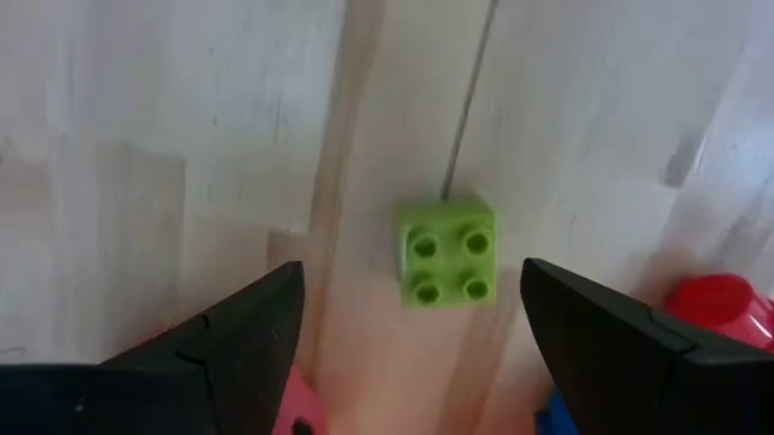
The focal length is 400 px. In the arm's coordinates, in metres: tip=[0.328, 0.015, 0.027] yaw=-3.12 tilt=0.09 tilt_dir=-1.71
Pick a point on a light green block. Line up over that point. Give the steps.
Light green block: pixel (448, 251)
Where the gripper would land: (416, 258)
Gap right in the image ≈ 0.010 m
Gap up in the image ≈ 0.002 m
Image right, in the arm's axes = (cos(yaw), sin(yaw)) = (cos(-3.12), sin(-3.12)) = (-1.000, -0.022)
Image up, in the arm's axes = (-sin(yaw), cos(yaw)) = (0.022, -1.000)
Move = gap right · image right + gap up · image up = 0.010 · (-1.000, -0.022) + 0.002 · (0.022, -1.000) = (-0.010, -0.002) m
Target = tip + move = (0.328, 0.015) + (-0.010, -0.002) = (0.318, 0.013) m
Distance to move = √((-0.010)² + (-0.002)²) = 0.010 m
Lined up to begin with (within 0.02 m)? 0.010 < 0.02, so yes
